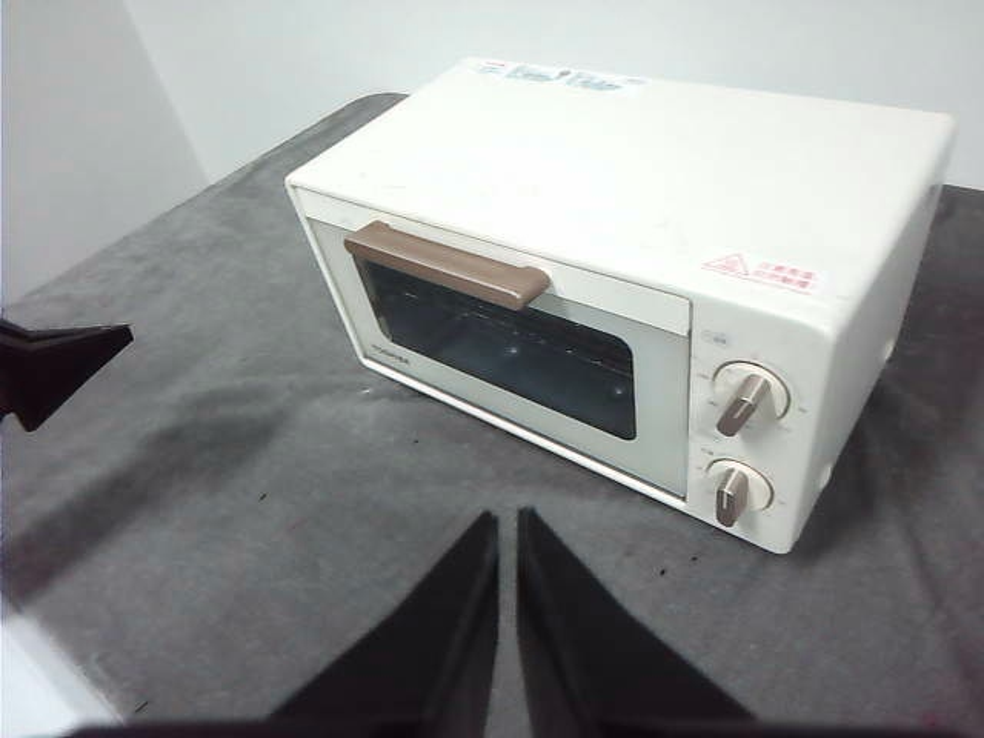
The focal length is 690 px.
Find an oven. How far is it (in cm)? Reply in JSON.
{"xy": [646, 171], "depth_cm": 39.6}
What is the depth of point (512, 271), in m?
0.373
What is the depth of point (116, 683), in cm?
44.2
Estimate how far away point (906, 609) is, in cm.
39.8
